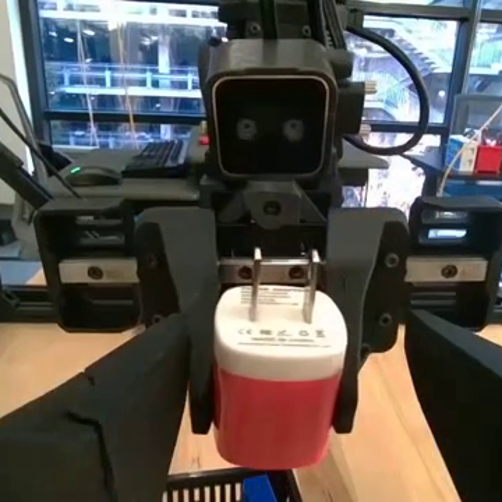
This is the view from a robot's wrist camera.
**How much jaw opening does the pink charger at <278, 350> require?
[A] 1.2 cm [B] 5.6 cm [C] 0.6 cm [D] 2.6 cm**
[D]

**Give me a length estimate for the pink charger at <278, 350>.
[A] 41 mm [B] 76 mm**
[A]

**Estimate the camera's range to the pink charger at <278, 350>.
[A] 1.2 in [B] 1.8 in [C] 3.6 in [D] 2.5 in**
[C]

